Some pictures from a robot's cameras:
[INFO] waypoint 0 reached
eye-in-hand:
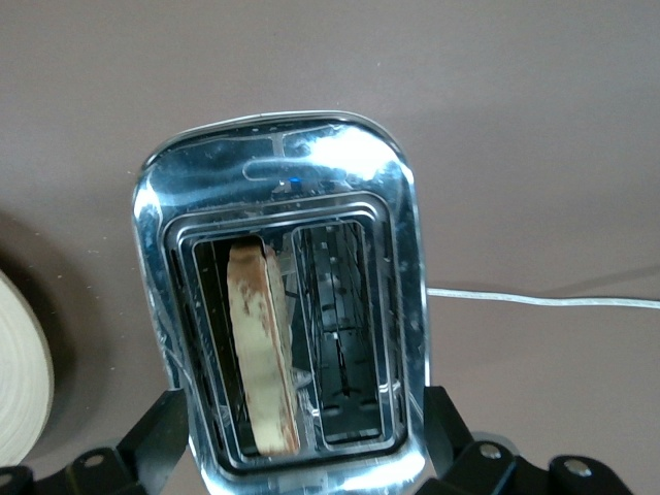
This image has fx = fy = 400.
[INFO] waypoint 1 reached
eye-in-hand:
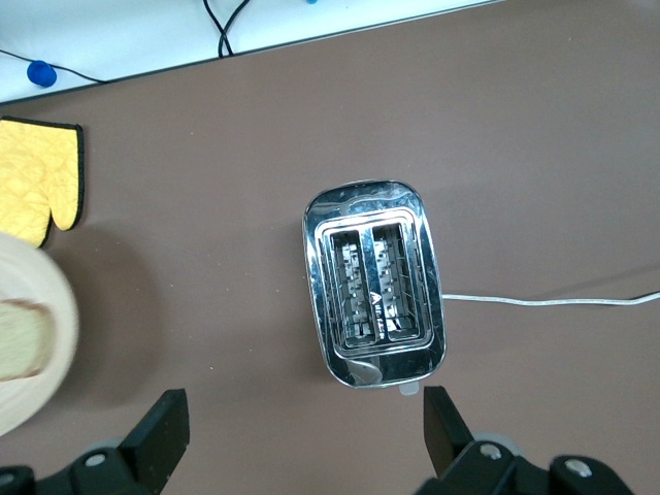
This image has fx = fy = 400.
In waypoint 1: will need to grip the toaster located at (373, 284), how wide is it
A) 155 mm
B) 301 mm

A

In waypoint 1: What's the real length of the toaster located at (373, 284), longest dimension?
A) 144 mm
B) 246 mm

B

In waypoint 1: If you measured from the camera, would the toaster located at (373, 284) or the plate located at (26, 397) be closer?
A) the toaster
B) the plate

A

